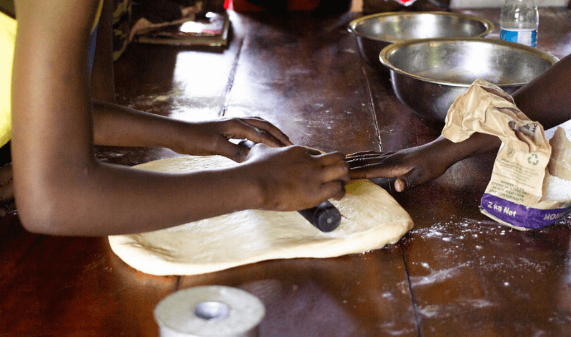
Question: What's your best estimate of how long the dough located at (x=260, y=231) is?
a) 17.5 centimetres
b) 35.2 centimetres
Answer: b

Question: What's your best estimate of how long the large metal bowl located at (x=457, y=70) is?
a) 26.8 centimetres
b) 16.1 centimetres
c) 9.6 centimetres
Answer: a

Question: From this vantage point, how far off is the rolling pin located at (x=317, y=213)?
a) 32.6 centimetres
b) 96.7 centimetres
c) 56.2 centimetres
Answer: b

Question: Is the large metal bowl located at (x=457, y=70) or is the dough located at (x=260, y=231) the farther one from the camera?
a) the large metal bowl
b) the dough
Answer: a

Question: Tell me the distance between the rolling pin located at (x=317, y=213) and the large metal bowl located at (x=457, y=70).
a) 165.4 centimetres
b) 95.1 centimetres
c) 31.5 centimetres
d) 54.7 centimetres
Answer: d

